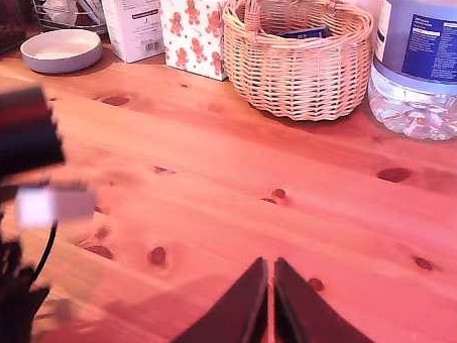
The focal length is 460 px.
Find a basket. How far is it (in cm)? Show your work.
Location: (293, 78)
Opposite edges: (224, 26), (372, 26)
Size in pixels = 372 - 224 = 148 px
True size ≈ 19.1 cm
Depth = focal length × true size / size in pixels = 460 × 19.1 / 148 = 59.4 cm
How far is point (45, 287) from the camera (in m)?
0.345
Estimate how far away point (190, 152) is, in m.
0.566
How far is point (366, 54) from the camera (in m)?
0.583
